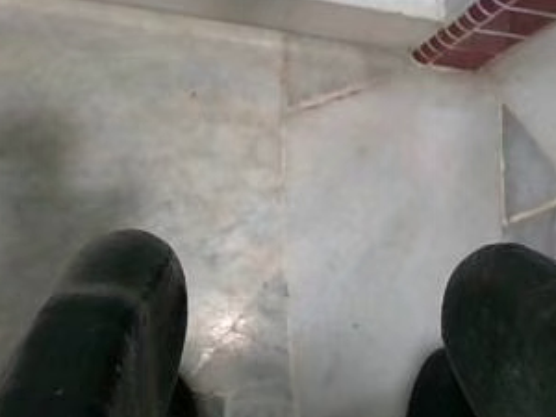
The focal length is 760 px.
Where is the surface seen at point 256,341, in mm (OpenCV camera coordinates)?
(-19, 116, 650)

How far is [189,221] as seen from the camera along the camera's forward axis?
0.650 meters

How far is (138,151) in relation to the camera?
64.9 centimetres

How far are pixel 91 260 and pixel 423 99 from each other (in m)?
0.633

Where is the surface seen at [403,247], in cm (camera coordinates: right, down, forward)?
(11.2, 3.6, 67.9)

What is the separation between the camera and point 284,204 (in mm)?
665

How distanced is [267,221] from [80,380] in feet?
1.958

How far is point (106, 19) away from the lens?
0.653m

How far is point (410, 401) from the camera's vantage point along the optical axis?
0.663m

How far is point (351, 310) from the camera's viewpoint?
66.6cm

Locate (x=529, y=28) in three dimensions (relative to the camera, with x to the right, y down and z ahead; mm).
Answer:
(193, -138, 581)

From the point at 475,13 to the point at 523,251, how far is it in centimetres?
51.5

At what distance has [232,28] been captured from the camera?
0.669m

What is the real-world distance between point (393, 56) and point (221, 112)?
16.8 centimetres

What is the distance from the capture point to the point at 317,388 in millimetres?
654

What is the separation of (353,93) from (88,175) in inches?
9.71

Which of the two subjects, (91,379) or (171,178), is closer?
(91,379)

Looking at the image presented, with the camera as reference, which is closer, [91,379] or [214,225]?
[91,379]

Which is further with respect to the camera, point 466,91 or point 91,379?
point 466,91

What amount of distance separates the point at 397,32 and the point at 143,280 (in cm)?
60.0

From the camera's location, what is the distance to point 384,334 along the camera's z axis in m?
0.668
